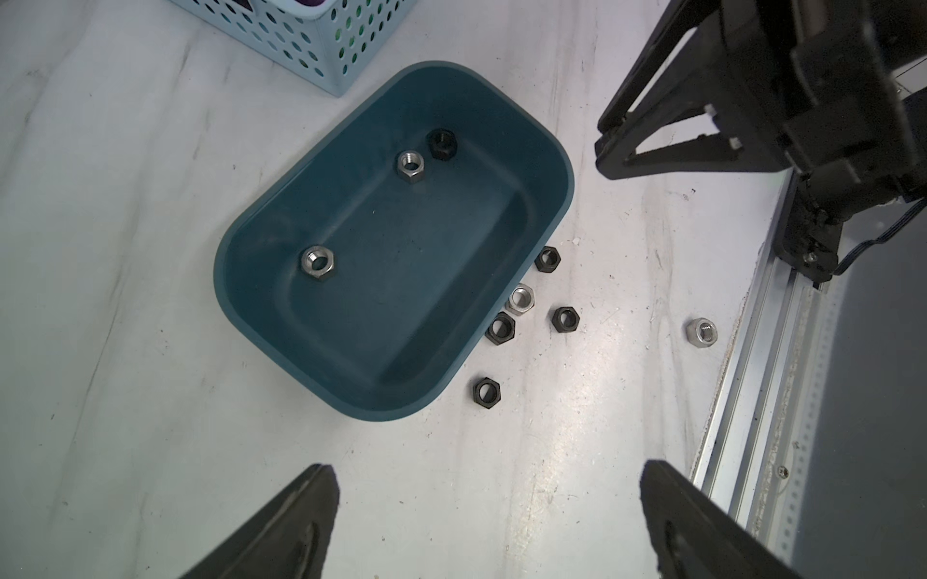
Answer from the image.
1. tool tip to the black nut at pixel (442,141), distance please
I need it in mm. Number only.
276
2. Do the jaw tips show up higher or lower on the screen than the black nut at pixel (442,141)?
lower
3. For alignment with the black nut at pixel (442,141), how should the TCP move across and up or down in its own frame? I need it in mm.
30 left; 67 up
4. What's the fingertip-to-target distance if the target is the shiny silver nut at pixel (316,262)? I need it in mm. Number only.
222
